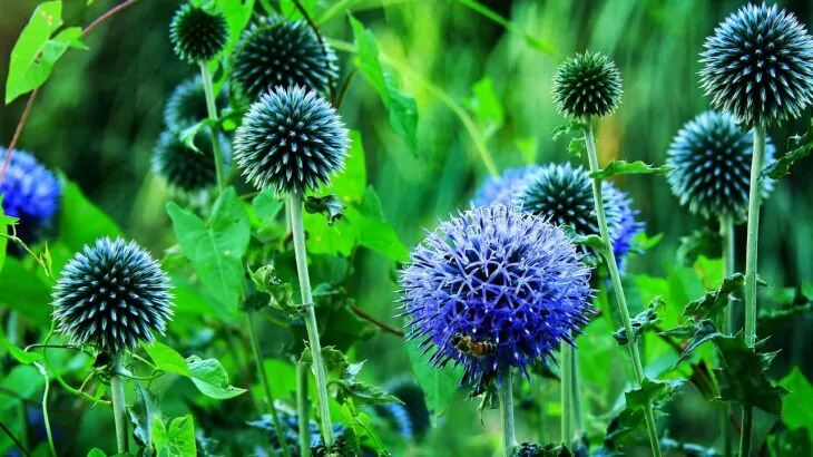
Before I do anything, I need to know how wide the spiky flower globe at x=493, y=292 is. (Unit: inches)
1.9 in.
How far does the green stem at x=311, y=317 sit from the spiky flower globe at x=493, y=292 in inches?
2.0 in.
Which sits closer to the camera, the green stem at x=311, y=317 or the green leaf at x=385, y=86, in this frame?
The green stem.
